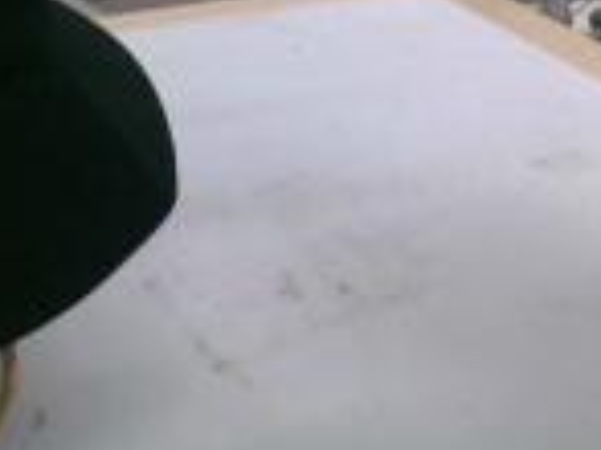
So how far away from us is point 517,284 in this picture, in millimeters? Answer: About 530 millimeters.
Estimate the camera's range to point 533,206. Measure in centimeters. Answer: About 60.4 centimeters.
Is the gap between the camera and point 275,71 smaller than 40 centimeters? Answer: No.
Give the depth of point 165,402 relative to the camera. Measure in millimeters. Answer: About 404 millimeters.
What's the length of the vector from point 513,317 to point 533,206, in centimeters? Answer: About 12.1 centimeters.
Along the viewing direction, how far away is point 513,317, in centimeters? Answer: About 50.5 centimeters.
